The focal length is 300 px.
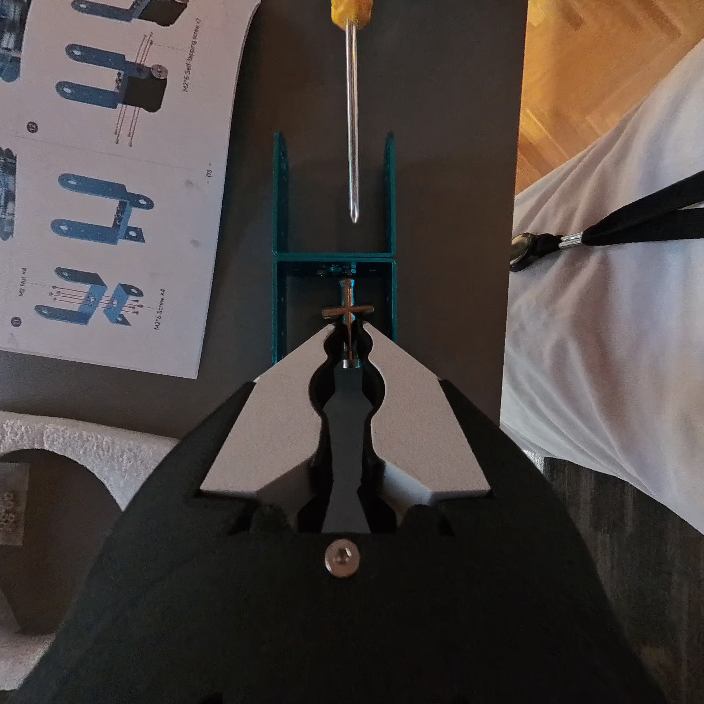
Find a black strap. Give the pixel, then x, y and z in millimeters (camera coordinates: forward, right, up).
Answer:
[628,221], at (153, 144, 68)

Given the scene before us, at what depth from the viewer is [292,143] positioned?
160 mm

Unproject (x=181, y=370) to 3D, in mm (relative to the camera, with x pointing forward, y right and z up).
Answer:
(154, -89, -10)

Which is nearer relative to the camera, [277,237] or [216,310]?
[277,237]

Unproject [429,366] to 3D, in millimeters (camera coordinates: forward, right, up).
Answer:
(160, 42, -8)

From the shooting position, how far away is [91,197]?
0.150 metres

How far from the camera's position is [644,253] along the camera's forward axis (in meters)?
0.156

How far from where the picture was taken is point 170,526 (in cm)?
5.8

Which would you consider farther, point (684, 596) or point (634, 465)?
point (684, 596)

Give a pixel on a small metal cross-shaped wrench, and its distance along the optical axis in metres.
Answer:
(347,309), 0.140 metres

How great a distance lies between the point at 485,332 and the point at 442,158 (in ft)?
0.323

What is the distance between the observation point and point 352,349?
0.141 meters

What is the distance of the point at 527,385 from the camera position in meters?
0.223

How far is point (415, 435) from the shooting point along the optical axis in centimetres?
7.7

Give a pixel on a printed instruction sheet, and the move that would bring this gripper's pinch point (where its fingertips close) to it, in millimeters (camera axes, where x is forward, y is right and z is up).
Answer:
[114, 171], offset (-3, -120, 77)

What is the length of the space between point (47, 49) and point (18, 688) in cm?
24.2

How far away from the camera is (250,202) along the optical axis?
0.519 feet

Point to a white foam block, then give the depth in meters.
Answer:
(76,446), 0.138 meters

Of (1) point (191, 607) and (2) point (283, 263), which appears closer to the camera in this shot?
(1) point (191, 607)

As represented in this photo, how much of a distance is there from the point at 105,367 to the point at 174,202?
9.3cm

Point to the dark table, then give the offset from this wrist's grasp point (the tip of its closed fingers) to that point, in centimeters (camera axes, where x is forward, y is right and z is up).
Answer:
(457, 190), offset (1.0, 5.9, 7.4)

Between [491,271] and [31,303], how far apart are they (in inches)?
9.52
